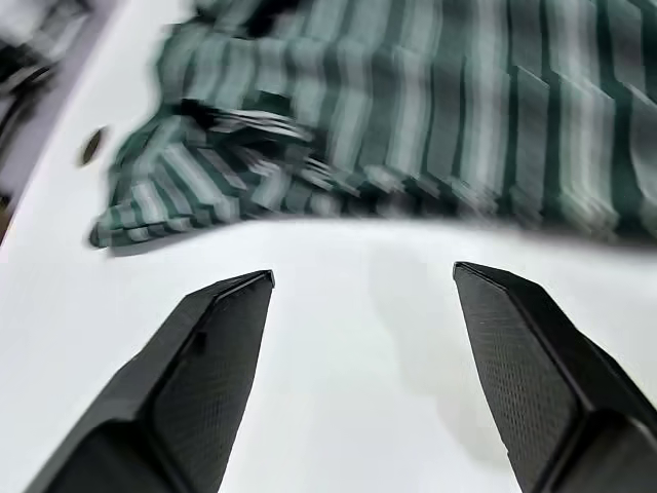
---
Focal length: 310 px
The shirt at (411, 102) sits 192 mm from the camera.
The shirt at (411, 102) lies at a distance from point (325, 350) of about 158 mm.
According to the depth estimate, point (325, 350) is 179 mm from the camera.
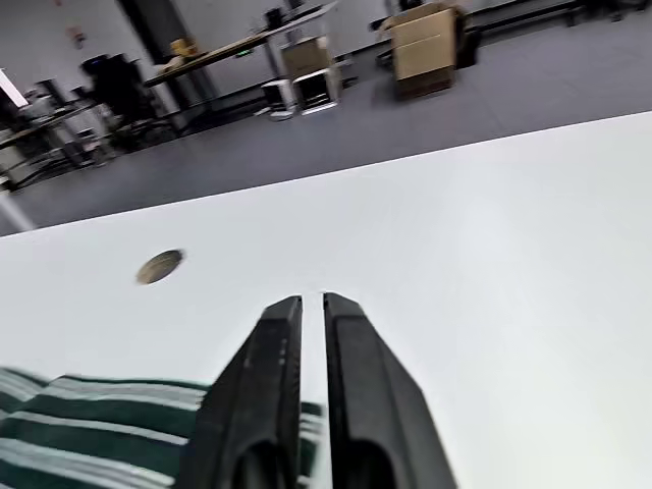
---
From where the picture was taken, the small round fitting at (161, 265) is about 325 mm away.
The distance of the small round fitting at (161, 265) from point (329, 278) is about 193 mm.
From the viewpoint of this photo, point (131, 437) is 181 mm away.
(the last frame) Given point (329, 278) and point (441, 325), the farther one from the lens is point (329, 278).
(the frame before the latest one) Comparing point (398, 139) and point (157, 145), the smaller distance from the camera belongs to point (398, 139).
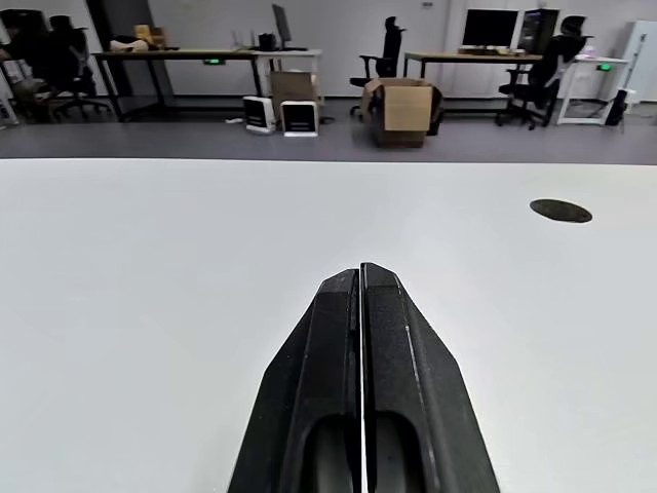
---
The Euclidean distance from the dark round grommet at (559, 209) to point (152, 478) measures 426 mm.
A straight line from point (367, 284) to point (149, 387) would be 168 mm long.
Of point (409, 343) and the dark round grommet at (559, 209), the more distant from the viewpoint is the dark round grommet at (559, 209).
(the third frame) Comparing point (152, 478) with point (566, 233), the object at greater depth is point (566, 233).
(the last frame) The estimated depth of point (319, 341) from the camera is 65 mm.
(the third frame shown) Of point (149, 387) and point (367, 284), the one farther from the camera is point (149, 387).
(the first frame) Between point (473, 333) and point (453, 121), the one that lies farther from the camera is point (453, 121).
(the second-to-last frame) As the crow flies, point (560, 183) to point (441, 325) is 162 mm.
